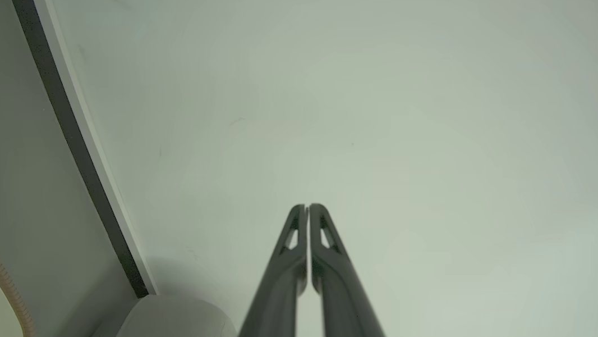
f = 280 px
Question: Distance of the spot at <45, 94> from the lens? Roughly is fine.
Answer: about 53 cm

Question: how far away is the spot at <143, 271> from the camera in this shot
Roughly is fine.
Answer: about 75 cm

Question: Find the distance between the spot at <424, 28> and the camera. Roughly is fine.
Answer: about 49 cm

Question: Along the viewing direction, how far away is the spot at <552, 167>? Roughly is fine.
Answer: about 59 cm

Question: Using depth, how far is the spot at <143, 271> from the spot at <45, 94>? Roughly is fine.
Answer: about 50 cm

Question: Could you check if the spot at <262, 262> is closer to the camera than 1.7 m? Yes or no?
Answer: yes

